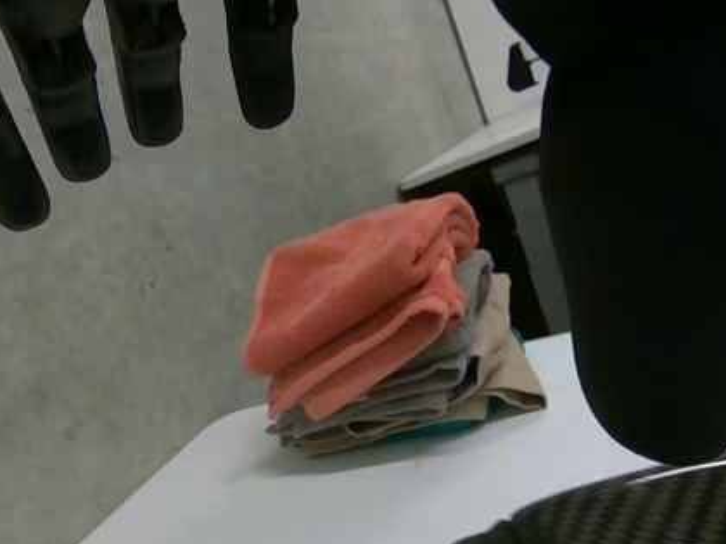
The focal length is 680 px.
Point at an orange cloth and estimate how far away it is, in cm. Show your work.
Location: (329, 284)
Endpoints: (252, 328), (476, 243)
Span in the image = sqrt((476 - 252)^2 + (328 - 243)^2) = 240 px
Actual span: about 21.3 cm
Distance from the camera = focal length * actual span / span in the image = 680 * 21.3 / 240 = 60.4 cm
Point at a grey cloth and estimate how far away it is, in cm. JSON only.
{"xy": [420, 387], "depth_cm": 55.9}
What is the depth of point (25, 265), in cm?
76.2
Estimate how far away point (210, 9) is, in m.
1.18
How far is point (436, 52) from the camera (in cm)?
226.5
